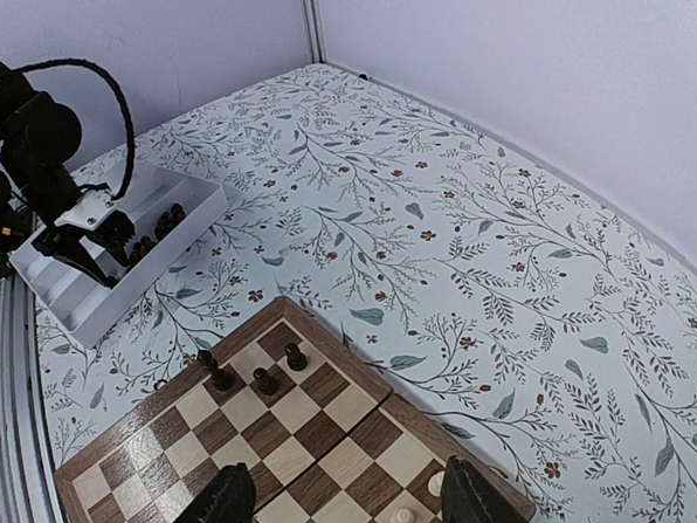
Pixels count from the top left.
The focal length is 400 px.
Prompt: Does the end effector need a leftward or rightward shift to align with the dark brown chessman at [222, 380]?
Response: Left, no doubt.

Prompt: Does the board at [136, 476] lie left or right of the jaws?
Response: Left, no doubt.

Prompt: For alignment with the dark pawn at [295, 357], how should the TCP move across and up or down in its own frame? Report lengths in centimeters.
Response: To center the dark pawn at [295, 357] on the tool axis, the gripper moves 3.6 cm to the left and 10.1 cm down.

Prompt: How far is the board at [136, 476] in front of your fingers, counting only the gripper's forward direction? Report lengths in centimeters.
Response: Around 11.2 cm to go.

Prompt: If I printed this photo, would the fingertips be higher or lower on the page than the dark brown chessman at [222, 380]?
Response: In the photo, the fingertips appear lower than the dark brown chessman at [222, 380].

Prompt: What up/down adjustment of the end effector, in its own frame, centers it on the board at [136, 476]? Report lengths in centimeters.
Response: In the end effector's frame, the vertical correction needed to align with the board at [136, 476] is 17.3 cm down.

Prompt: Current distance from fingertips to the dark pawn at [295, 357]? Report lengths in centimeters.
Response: My estimate: 21.8 cm.

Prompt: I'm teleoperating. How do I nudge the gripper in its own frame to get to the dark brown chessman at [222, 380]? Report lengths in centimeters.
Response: Move 9.6 cm to the left, 12.0 cm down and 18.2 cm forward.

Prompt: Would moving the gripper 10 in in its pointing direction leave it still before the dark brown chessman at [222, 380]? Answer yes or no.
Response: no

